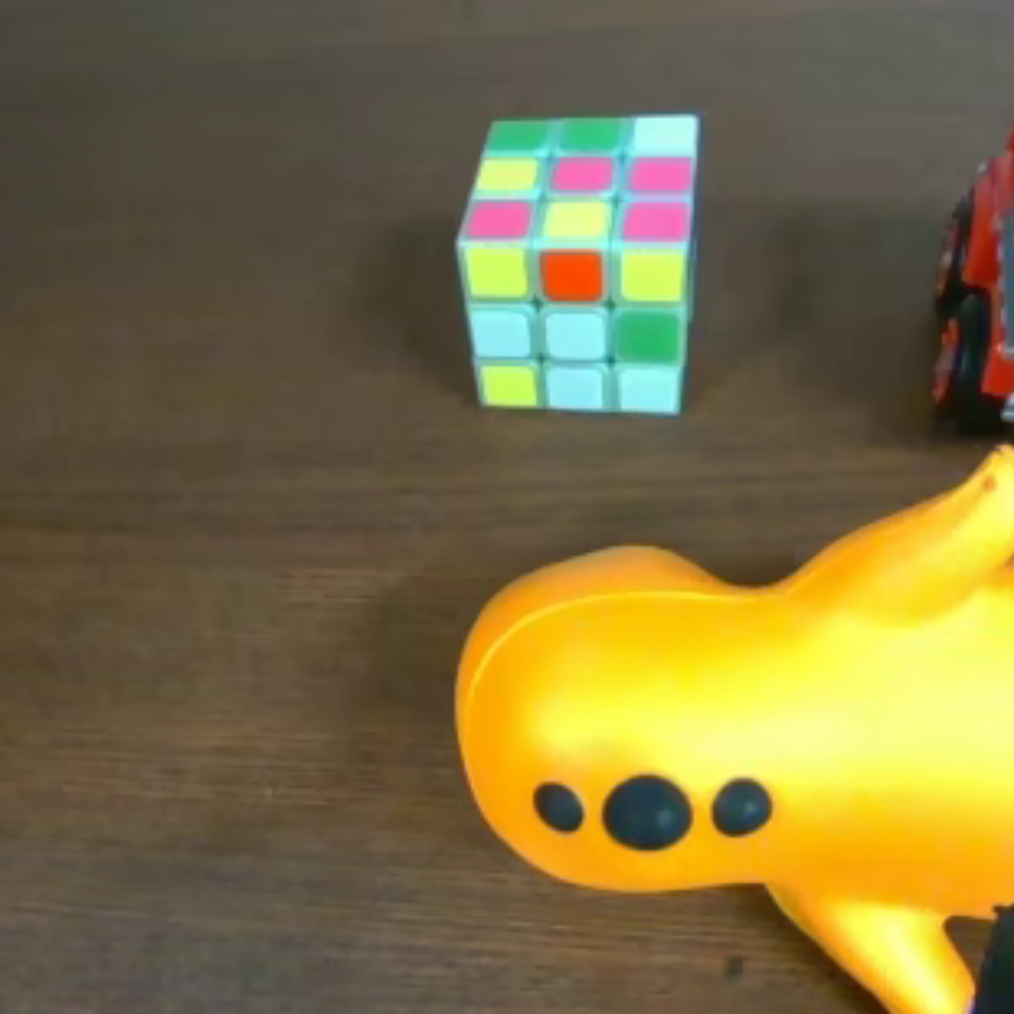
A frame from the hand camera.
To find the yellow toy animal in the image after spotting the colour cube seen at (587, 181), should I look right or left? Format: JSON
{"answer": "right"}

Suppose the colour cube seen at (587, 181) and the yellow toy animal swapped spots. In the image, which side of the colour cube seen at (587, 181) would the yellow toy animal then be on: left or right? Format: JSON
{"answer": "left"}

If depth keying removed only the more distant of the yellow toy animal and the colour cube seen at (587, 181), would the colour cube seen at (587, 181) disappear from the picture? Format: JSON
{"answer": "yes"}

Picture a shutter sliding down over the image from the top. Which gets covered first: the colour cube seen at (587, 181) or the yellow toy animal? Format: JSON
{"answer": "the colour cube"}

Stretching a string straight from the camera to each, which of the yellow toy animal or the colour cube seen at (587, 181) needs less string? Format: JSON
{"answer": "the yellow toy animal"}

